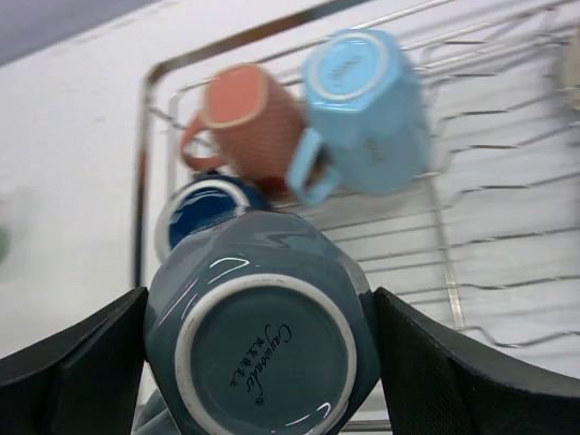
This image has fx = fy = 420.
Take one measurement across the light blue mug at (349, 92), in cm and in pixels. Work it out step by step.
Physical size: about 11.7 cm
Edges: (342, 31), (362, 191)
Size in the image = sqrt((362 - 342)^2 + (191 - 31)^2) = 161 px
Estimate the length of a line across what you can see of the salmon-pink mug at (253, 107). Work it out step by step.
Physical size: about 7.6 cm
Edges: (233, 169), (266, 72)
Size in the image = sqrt((266 - 233)^2 + (169 - 72)^2) = 102 px
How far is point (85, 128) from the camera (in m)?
0.534
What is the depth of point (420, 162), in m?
0.313
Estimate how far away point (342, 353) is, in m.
0.105
